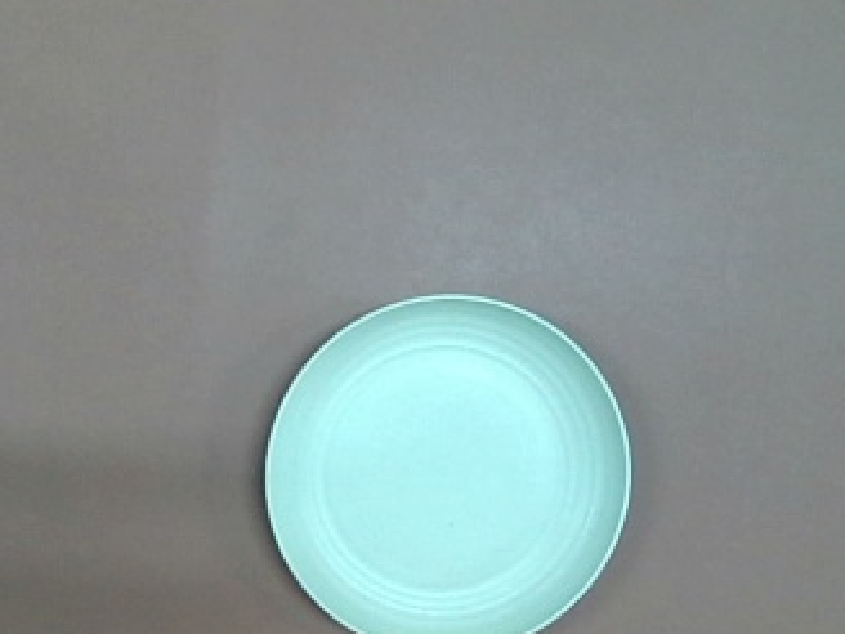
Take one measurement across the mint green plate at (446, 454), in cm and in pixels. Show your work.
True size: about 22.6 cm
Opposite edges: (266, 475), (629, 475)
Size in pixels = 629 - 266 = 363 px
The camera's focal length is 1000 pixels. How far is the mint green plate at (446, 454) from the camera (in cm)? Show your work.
Distance = focal length * true size / size in pixels = 1000 * 22.6 / 363 = 62.3 cm
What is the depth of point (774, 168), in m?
0.607
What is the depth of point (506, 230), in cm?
61.8
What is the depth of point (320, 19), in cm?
60.6
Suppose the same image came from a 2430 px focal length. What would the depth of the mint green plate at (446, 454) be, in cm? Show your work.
Distance = focal length * true size / size in pixels = 2430 * 22.6 / 363 = 151.3 cm
